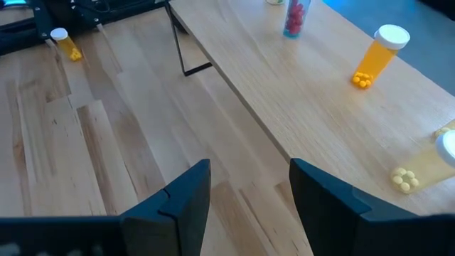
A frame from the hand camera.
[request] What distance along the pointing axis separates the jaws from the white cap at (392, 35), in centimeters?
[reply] ~12.1 centimeters
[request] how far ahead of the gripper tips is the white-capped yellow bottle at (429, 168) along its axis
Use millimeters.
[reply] ~46 millimeters
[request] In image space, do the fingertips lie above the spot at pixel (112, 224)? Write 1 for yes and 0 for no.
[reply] 1
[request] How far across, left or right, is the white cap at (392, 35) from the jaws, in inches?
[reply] right by 5.1 inches
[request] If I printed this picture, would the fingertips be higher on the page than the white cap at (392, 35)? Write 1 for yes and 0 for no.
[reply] 0
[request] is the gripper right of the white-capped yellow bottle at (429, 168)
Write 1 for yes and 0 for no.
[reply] 0
